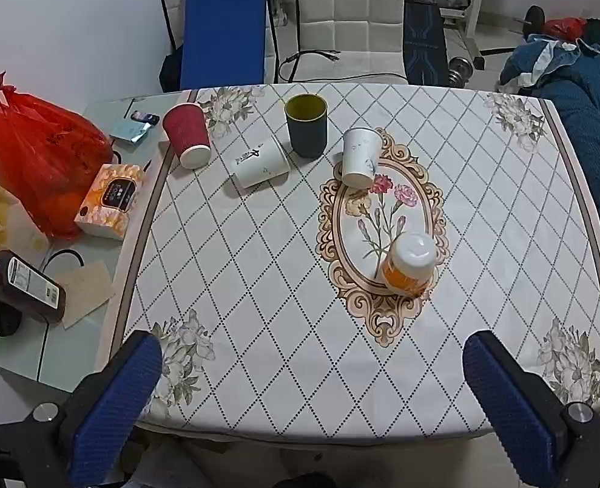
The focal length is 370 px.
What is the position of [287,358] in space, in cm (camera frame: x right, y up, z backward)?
(-1.8, -15.9, -50.2)

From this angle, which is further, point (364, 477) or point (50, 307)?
point (364, 477)

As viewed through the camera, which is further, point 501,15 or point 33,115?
point 501,15

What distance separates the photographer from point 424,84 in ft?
5.107

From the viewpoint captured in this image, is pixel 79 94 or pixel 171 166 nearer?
pixel 171 166

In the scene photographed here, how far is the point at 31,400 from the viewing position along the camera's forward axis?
608mm

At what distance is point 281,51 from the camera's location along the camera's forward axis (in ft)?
4.712

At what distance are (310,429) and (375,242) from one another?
29.6 centimetres

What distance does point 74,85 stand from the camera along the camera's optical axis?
75.7 centimetres

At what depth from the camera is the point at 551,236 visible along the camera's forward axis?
1.789 ft

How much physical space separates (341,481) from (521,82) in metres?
1.830

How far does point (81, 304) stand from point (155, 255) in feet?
0.539

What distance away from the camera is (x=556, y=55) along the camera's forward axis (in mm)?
1275

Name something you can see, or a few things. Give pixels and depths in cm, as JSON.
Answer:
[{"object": "red plastic bag", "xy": [34, 151], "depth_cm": 52.3}]

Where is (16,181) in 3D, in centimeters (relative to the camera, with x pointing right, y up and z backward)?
(-51.5, 10.4, -52.4)

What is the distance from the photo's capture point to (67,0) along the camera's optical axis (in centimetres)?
63.0

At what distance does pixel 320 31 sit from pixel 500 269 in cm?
110.0

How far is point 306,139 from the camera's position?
61.1cm
